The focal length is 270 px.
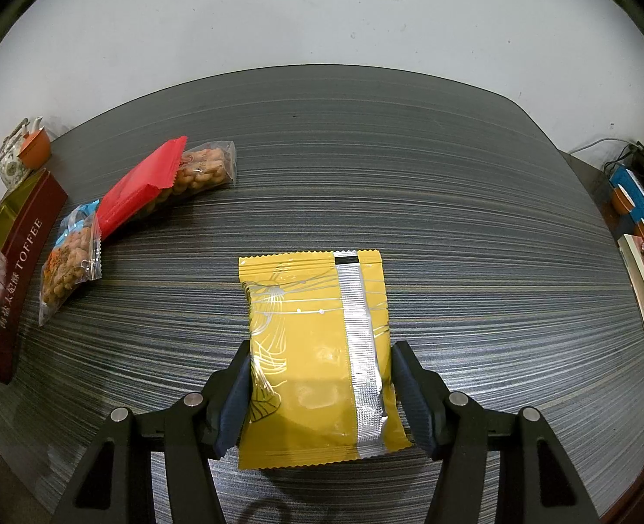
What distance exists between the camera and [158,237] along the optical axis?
0.562 feet

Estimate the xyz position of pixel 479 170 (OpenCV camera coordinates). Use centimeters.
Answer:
(14.6, -8.7, 21.0)

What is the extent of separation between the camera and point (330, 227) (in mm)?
172

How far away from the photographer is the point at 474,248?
16.6cm

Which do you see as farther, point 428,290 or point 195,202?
point 195,202

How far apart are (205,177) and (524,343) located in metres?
0.245

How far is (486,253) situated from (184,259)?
0.206 m

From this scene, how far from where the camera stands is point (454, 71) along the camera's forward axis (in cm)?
32.5

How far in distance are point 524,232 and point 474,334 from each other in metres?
0.110

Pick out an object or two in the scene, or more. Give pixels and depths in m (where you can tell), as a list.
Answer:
- dark striped table (368, 166): 0.204 m
- yellow snack pouch (315, 353): 0.113 m
- peanut bags (70, 262)
- red packet (139, 188): 0.144 m

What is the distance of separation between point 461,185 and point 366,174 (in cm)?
8.3

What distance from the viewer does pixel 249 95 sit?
11.19 inches

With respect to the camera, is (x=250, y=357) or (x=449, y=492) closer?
(x=449, y=492)

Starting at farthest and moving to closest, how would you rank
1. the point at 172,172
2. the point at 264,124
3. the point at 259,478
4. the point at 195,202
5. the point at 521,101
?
the point at 521,101, the point at 264,124, the point at 195,202, the point at 172,172, the point at 259,478

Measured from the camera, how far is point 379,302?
0.133 meters

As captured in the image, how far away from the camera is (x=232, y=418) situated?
0.077 metres

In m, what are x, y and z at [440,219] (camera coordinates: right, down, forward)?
(0.084, -0.031, 0.178)

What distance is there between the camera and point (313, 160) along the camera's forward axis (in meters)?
0.208
